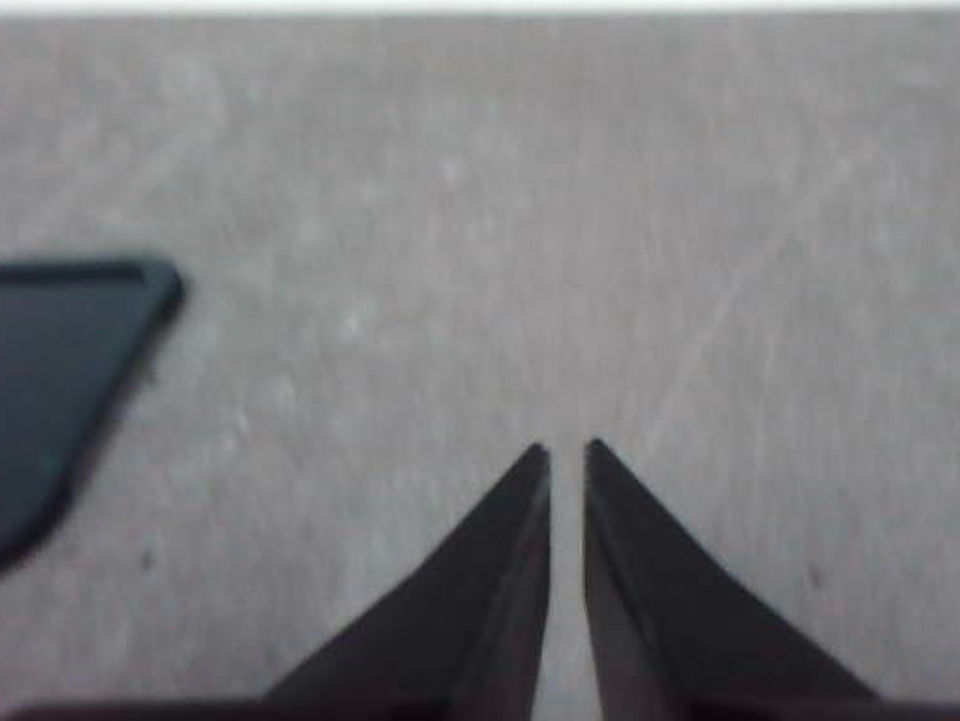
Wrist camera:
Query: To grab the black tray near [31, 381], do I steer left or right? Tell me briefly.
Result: Going by the photo, left.
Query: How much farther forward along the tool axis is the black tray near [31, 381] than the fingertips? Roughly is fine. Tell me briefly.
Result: 172 mm or so.
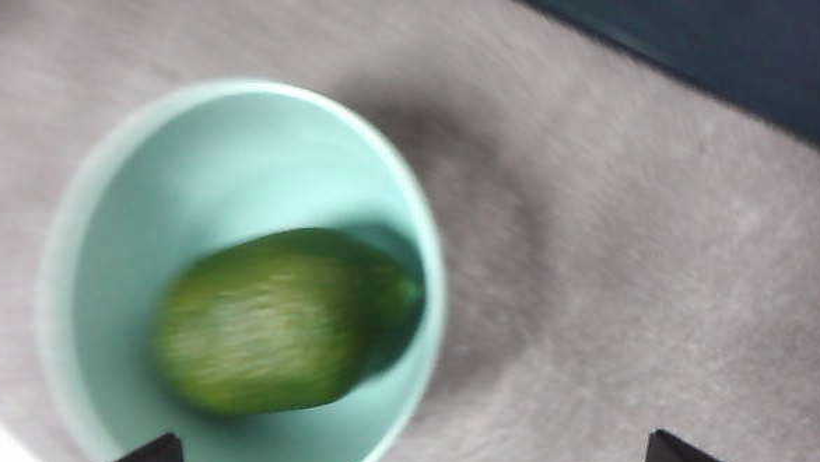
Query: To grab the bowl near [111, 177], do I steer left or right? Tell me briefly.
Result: Going by the photo, left.
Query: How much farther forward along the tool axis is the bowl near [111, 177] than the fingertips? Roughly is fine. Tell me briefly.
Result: 79 mm or so.
